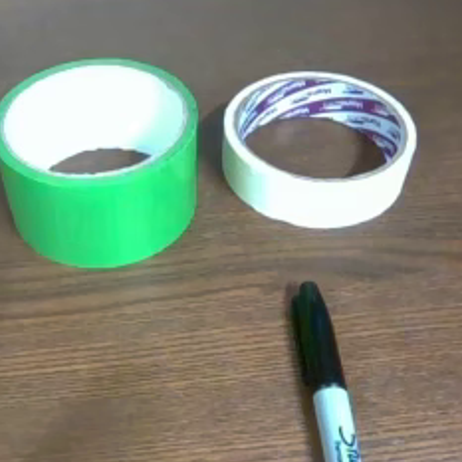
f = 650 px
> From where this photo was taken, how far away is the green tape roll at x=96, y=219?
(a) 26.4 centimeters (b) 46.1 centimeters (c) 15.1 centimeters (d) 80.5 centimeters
a
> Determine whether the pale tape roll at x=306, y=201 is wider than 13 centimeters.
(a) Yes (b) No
b
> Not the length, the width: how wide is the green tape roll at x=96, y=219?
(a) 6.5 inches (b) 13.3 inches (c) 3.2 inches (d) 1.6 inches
c
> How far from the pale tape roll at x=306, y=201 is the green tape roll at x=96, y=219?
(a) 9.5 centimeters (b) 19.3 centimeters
a
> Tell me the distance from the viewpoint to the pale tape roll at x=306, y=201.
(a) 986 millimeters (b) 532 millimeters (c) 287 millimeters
c
